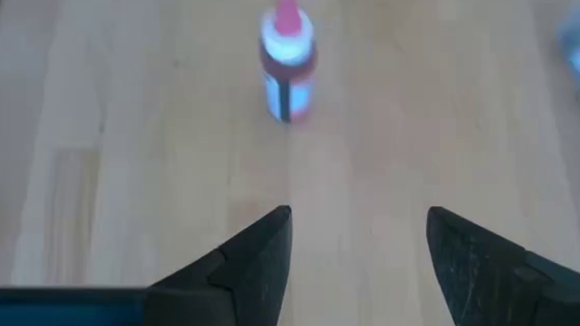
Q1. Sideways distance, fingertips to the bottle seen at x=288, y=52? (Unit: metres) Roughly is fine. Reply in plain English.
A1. Probably 0.03 metres left.

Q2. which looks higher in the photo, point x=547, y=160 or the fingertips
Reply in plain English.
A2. In the photo, point x=547, y=160 appears higher than the fingertips.

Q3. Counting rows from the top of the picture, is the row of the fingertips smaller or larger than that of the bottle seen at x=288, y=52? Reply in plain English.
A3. The row number is larger for the fingertips.

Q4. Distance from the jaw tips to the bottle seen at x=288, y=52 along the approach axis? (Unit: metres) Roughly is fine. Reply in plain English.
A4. Close to 0.10 metres.

